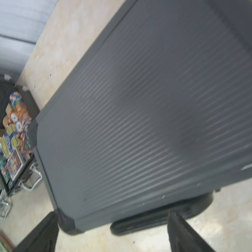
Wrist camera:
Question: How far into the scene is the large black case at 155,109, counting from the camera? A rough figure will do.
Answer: That's 0.15 metres.

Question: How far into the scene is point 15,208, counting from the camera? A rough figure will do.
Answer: That's 0.50 metres.

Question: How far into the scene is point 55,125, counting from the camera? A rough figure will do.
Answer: That's 0.23 metres.

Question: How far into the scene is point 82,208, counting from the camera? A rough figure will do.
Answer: That's 0.20 metres.

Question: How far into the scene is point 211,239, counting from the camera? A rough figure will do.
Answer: That's 0.21 metres.

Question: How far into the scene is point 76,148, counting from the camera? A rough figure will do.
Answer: That's 0.21 metres.

